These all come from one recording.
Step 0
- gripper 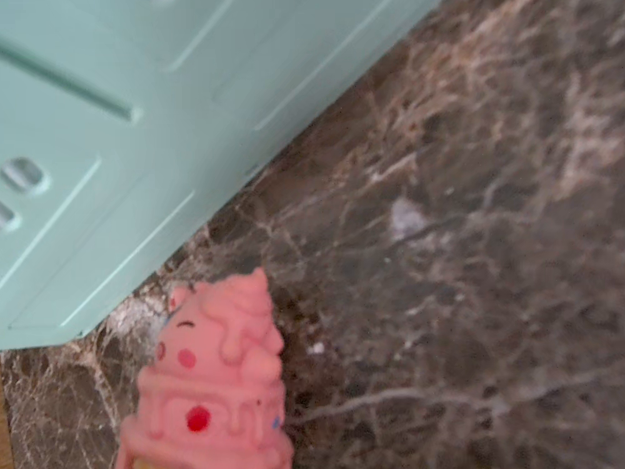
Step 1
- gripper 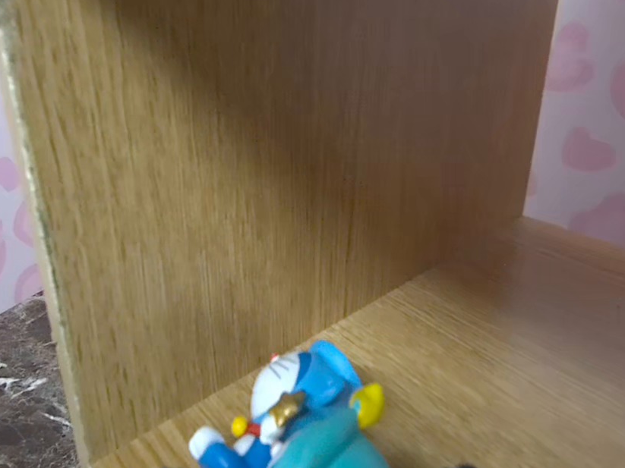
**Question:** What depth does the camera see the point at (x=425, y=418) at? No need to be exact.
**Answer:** Depth: 167 millimeters.

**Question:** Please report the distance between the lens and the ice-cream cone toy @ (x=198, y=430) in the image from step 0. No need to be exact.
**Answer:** The ice-cream cone toy @ (x=198, y=430) in the image from step 0 sits about 75 millimeters away.

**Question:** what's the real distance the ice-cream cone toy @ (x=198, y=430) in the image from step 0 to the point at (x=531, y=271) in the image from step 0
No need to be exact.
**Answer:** About 70 millimeters apart.

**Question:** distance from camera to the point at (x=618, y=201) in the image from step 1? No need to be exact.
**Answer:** It's about 400 millimeters away.

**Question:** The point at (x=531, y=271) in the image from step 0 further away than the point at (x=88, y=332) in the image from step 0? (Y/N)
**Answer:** N

